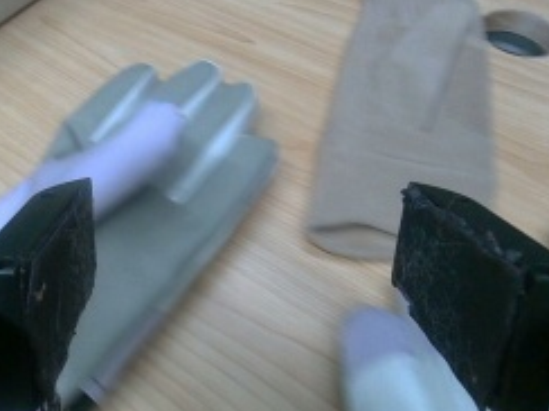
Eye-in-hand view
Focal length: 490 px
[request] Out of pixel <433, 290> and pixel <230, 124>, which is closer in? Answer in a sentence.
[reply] Measured from the camera, the closer of pixel <433, 290> and pixel <230, 124> is pixel <433, 290>.
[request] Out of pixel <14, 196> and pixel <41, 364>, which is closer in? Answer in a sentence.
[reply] Measured from the camera, the closer of pixel <14, 196> and pixel <41, 364> is pixel <41, 364>.
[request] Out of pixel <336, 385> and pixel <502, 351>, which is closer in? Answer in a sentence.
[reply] Measured from the camera, the closer of pixel <336, 385> and pixel <502, 351> is pixel <502, 351>.
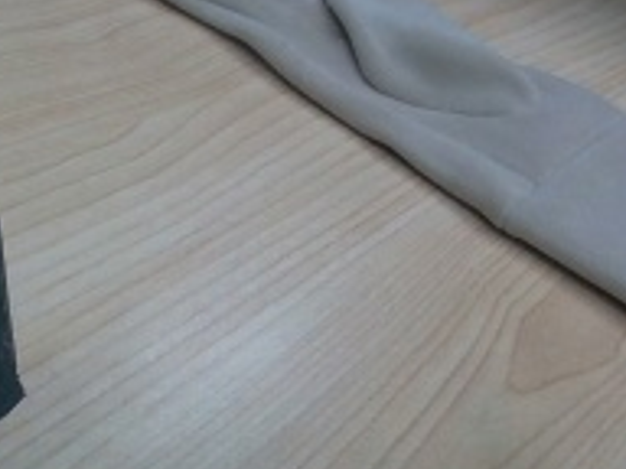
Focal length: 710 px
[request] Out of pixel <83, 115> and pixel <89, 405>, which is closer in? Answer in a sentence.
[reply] Measured from the camera, the closer of pixel <83, 115> and pixel <89, 405> is pixel <89, 405>.
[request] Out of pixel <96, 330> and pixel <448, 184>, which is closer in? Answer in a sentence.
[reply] Measured from the camera, the closer of pixel <96, 330> and pixel <448, 184> is pixel <96, 330>.
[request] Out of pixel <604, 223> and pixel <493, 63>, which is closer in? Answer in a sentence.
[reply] Measured from the camera, the closer of pixel <604, 223> and pixel <493, 63> is pixel <604, 223>.
